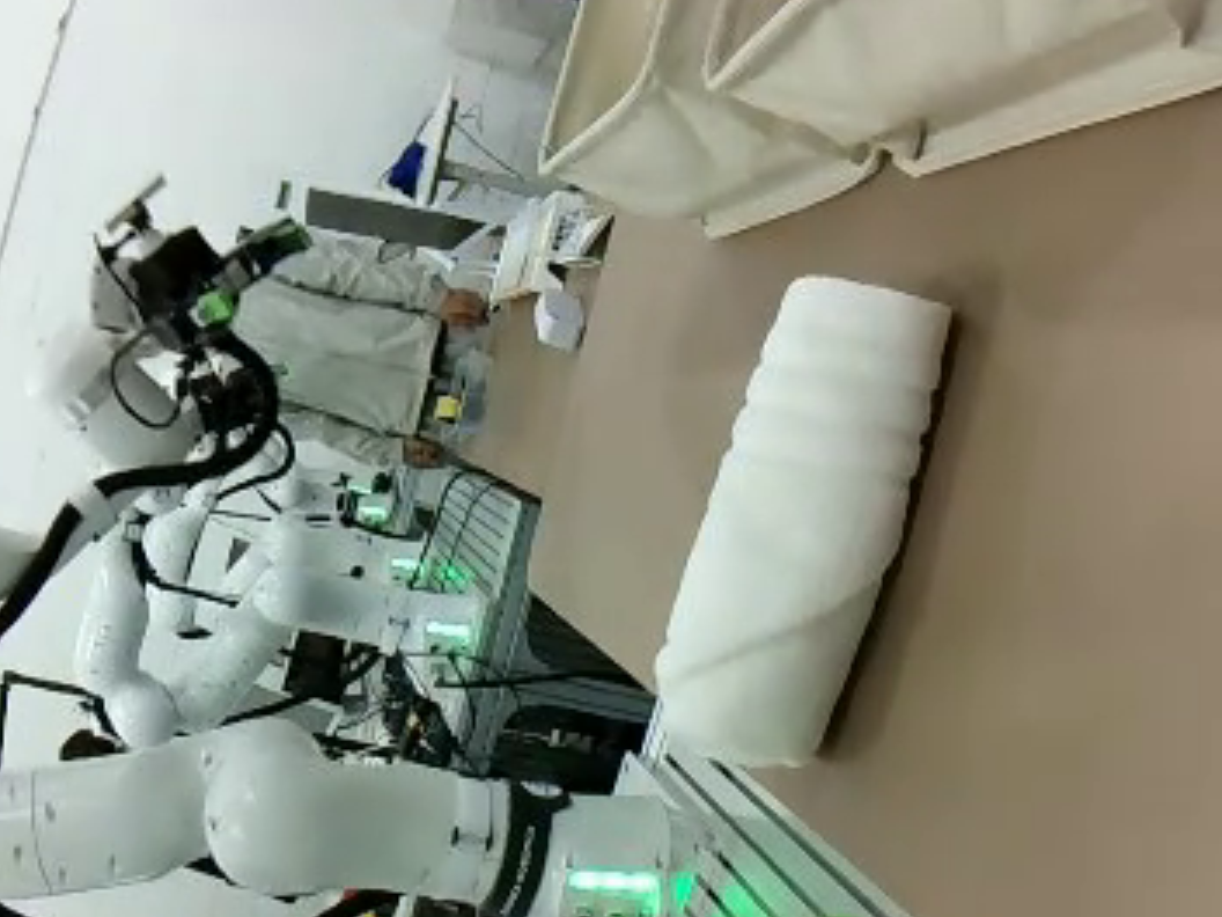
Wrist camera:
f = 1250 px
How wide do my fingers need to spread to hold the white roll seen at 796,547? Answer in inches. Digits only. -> 3.3
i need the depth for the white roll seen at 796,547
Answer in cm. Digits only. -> 51.0
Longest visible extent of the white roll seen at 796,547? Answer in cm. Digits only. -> 21.3
